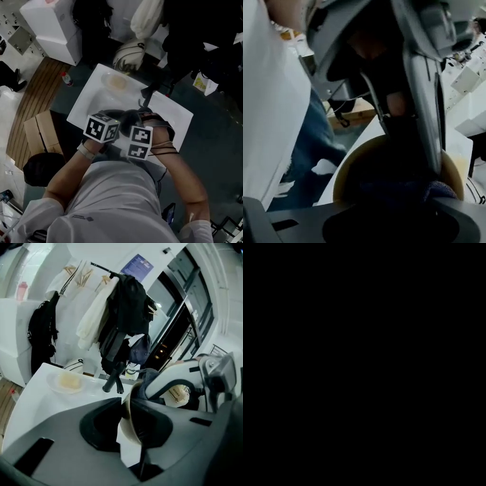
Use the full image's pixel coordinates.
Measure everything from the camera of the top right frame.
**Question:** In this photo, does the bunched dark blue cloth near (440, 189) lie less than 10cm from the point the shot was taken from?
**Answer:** Yes.

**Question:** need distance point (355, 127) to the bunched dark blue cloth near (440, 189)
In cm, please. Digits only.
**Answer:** 112.7

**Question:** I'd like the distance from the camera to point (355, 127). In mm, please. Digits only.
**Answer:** 1166

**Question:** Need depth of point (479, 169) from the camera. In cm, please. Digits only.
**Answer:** 59.2

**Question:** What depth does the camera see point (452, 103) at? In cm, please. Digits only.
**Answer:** 136.3

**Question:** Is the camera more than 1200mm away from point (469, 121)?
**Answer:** No.

